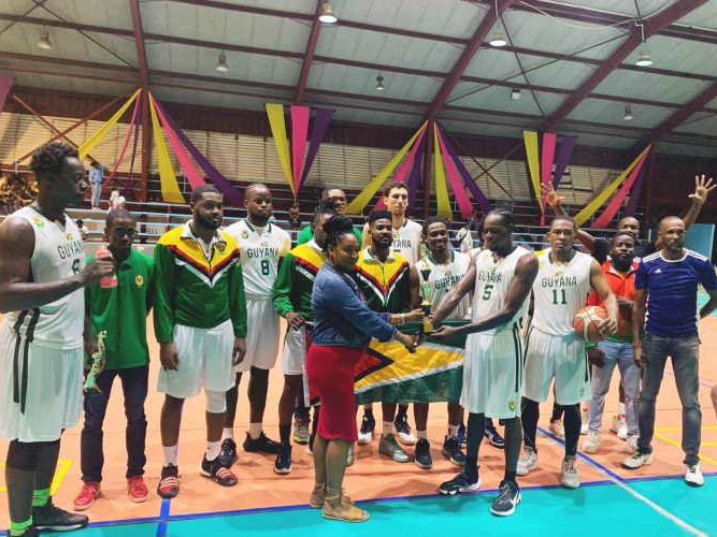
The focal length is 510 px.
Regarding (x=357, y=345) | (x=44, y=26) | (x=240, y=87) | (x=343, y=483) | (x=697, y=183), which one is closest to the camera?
(x=357, y=345)

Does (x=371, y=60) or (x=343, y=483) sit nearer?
(x=343, y=483)

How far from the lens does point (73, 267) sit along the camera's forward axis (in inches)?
115

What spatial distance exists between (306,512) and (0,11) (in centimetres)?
1743

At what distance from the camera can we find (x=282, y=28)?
15.3 meters

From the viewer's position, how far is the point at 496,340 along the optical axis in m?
3.69

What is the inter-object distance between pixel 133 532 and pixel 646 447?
4.14 m

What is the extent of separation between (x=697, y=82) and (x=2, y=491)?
888 inches

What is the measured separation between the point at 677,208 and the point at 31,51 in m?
26.2

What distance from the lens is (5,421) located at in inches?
108

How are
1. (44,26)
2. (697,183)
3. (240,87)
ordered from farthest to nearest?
(240,87), (44,26), (697,183)

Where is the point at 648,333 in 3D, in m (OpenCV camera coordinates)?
(2.51, 0.56, 4.40)

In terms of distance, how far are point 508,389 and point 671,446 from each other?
2.50 m

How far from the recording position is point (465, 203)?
18557 millimetres

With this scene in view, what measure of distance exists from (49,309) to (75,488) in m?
1.75

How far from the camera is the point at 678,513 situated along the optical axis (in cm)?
365

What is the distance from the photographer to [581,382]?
13.0ft

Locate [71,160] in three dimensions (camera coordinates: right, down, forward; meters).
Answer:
(-1.58, -0.59, 2.81)

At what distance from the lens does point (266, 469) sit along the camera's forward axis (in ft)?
13.8

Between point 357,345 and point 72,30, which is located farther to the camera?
point 72,30

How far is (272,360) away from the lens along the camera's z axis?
4489 millimetres

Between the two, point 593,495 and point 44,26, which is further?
point 44,26

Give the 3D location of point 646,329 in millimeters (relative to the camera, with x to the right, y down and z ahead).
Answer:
(2507, 528, 4416)
